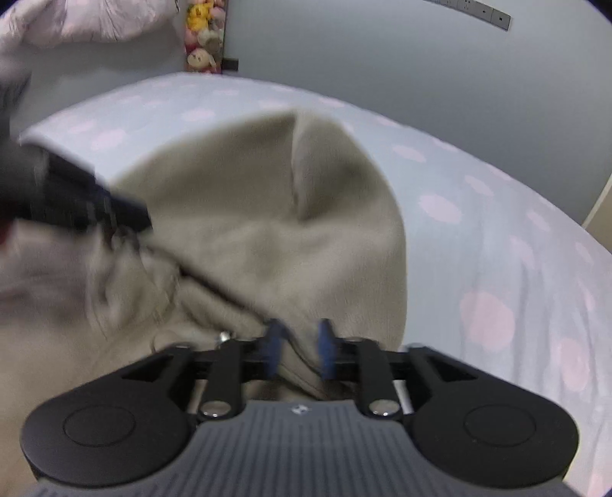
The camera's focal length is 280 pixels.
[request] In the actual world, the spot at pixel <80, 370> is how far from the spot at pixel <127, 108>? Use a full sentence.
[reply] The straight-line distance between the spot at pixel <80, 370> and the spot at pixel <127, 108> is 61.5 centimeters.
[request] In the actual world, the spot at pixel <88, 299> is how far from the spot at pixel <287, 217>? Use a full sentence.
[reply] The straight-line distance between the spot at pixel <88, 299> and the spot at pixel <287, 217> is 14.8 centimeters.
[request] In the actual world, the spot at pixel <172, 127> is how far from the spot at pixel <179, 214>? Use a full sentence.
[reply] The straight-line distance between the spot at pixel <172, 127> and the spot at pixel <179, 214> is 32.7 centimeters.
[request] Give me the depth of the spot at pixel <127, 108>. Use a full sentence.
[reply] Measured from the camera, the spot at pixel <127, 108> is 49.5 centimeters away.
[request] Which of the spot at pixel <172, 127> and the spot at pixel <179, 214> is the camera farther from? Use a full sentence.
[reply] Of the two, the spot at pixel <172, 127> and the spot at pixel <179, 214>, the farther is the spot at pixel <172, 127>.
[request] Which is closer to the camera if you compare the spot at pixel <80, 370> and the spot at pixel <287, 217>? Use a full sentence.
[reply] In the comparison between the spot at pixel <80, 370> and the spot at pixel <287, 217>, the closer to the camera is the spot at pixel <80, 370>.
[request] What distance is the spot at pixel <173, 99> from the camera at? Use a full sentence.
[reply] The distance between the lens and the spot at pixel <173, 99> is 53.3 centimeters.
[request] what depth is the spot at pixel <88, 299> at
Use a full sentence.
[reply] From the viewpoint of this photo, the spot at pixel <88, 299> is 13.9 centimeters away.
